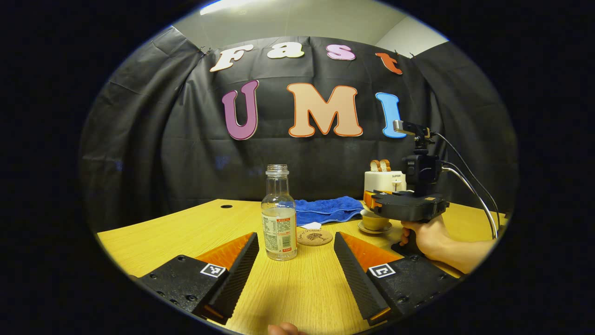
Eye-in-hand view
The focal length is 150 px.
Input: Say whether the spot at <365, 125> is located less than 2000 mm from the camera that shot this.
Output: Yes.
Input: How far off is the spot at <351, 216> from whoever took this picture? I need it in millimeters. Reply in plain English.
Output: The camera is 427 mm from the spot at <351, 216>.
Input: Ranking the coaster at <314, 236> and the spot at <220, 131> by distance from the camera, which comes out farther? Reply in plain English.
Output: That would be the spot at <220, 131>.
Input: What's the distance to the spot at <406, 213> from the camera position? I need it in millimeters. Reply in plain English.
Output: It's 150 mm away.
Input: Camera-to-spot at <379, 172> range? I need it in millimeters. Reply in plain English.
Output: That's 495 mm.
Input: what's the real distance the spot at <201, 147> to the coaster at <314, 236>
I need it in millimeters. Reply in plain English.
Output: Roughly 769 mm.
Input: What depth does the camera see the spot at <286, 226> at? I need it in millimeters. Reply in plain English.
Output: Its depth is about 232 mm.
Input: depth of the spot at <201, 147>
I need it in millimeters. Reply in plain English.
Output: It's about 710 mm away.
